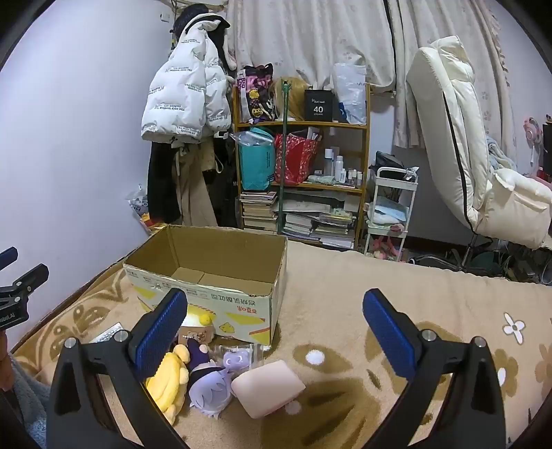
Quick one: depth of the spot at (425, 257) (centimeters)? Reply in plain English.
From the lens, the spot at (425, 257) is about 109.9cm away.
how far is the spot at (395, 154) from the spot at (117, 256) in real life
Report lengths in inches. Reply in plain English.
Straight-line distance, the spot at (117, 256) to the spot at (395, 154): 71.1in.
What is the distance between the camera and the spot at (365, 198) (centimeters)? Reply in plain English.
The estimated depth of the spot at (365, 198) from the camera is 105.2cm.
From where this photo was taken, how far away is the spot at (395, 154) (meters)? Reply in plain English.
From where the picture was taken, the spot at (395, 154) is about 1.071m away.
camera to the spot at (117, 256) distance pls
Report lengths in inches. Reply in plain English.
Seen from the camera, the spot at (117, 256) lies at a depth of 41.5in.
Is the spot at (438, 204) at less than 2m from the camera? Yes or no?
Yes
